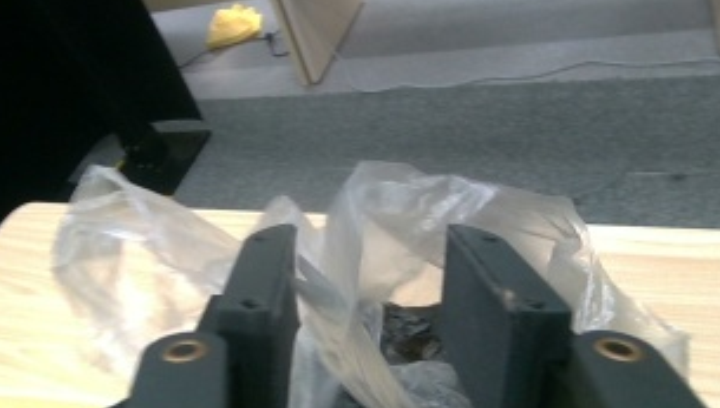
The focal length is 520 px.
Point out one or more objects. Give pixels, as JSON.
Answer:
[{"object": "bag", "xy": [544, 241]}]

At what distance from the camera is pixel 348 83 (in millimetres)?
1722

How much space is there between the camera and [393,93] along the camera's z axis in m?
1.629

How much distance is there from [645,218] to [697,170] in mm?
178

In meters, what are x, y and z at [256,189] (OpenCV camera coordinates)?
(-0.298, -0.040, 1.454)

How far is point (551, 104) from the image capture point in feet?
4.663

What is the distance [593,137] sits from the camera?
1302mm

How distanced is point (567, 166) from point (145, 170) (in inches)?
47.75

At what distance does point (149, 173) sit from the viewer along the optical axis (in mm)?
1574

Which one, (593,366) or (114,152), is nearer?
(593,366)

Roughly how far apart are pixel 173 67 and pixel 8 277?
1.013 metres

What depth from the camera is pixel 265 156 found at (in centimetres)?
154.8

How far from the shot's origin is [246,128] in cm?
168.1

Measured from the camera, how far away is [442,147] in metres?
1.400

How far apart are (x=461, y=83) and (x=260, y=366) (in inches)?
62.56

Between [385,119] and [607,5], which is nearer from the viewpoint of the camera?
[385,119]

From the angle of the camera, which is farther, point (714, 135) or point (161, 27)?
point (161, 27)

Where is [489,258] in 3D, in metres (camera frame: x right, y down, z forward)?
(0.022, 0.009, 0.089)
